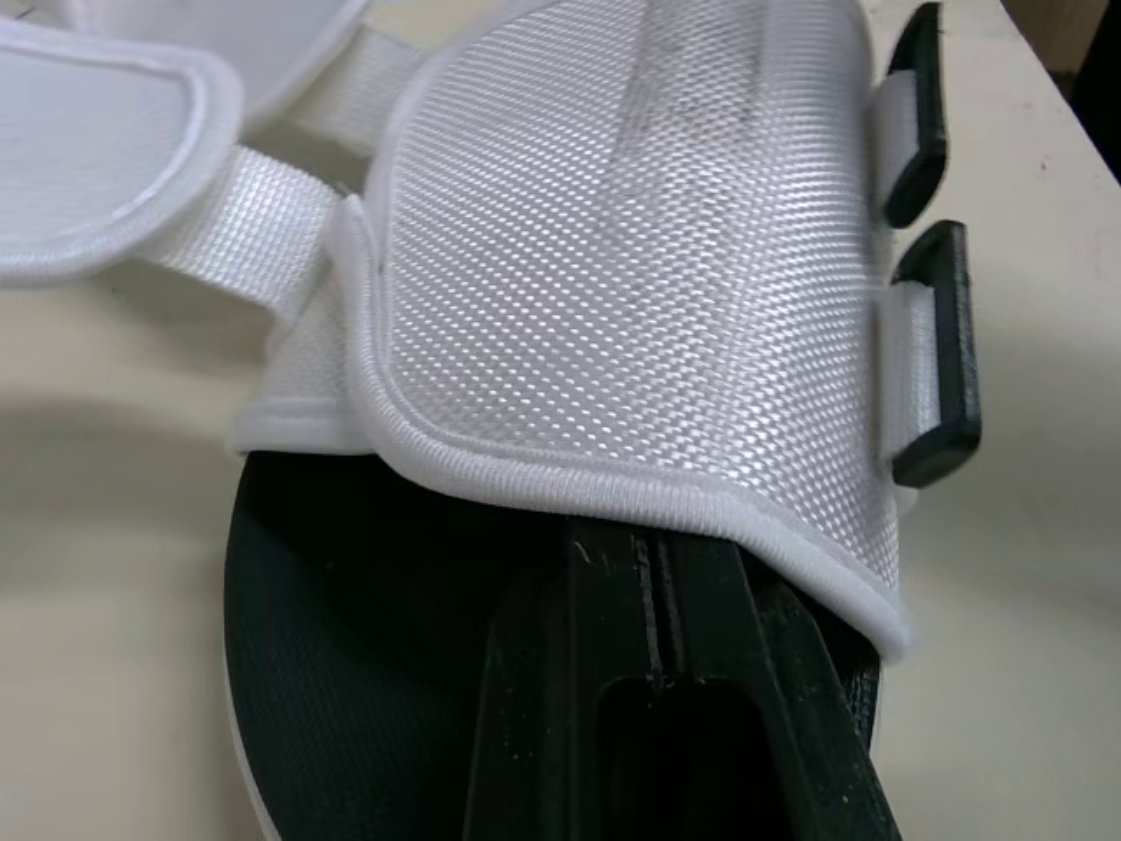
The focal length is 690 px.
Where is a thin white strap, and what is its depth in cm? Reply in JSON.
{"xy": [251, 240], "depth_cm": 10.7}
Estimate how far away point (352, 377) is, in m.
0.088
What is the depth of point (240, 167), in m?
0.105
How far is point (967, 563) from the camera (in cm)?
12.2
